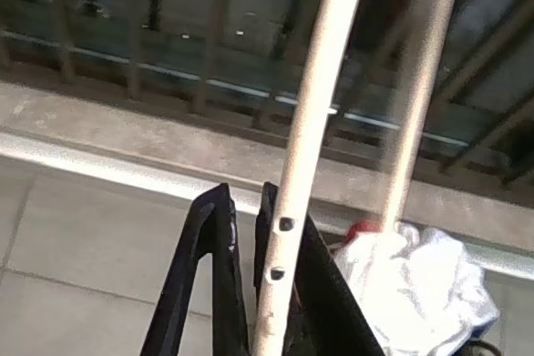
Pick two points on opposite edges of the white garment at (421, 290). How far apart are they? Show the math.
Physical span ≈ 22.5 cm
Opposite edges: (391, 233), (454, 351)
Apparent span = sqrt((454 - 391)^2 + (351 - 233)^2) = 134 px
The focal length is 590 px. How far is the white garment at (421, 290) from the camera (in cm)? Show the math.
Distance from the camera = focal length * physical span / apparent span = 590 * 22.5 / 134 = 99.1 cm
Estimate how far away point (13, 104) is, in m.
1.194
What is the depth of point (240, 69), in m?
1.021
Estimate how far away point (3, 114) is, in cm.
118.9
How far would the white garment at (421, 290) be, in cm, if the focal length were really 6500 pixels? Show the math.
Distance from the camera = focal length * physical span / apparent span = 6500 * 22.5 / 134 = 1091.4 cm
